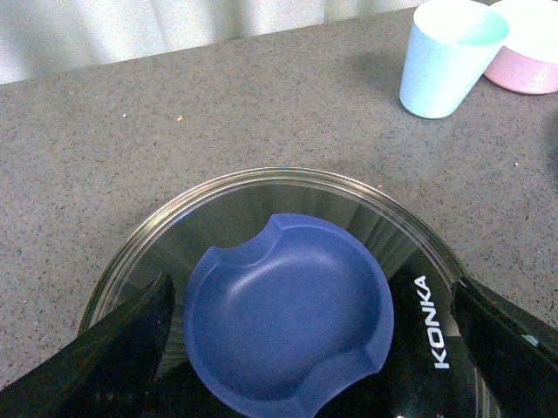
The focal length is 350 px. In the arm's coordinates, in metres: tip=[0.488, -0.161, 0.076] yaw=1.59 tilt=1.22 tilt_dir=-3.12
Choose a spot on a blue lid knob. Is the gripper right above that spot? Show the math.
Blue lid knob: at (288, 314)
Going straight down, the gripper lands at: (308, 291)
Offset right in the image ≈ -0.005 m
Offset up in the image ≈ -0.007 m
Image right, in the arm's axes = (cos(yaw), sin(yaw)) = (cos(1.59), sin(1.59)) = (-0.019, 1.000)
Image up, in the arm's axes = (-sin(yaw), cos(yaw)) = (-1.000, -0.019)
Move = offset right × image right + offset up × image up = -0.005 × (-0.019, 1.000) + (-0.007) × (-1.000, -0.019) = (0.007, -0.005) m
Goal = tip + move = (0.488, -0.161) + (0.007, -0.005) = (0.495, -0.166) m
Length of the move = √(0.007² + (-0.005)²) = 0.009 m
Lined up (within 0.02 m)? 0.009 < 0.02, so yes
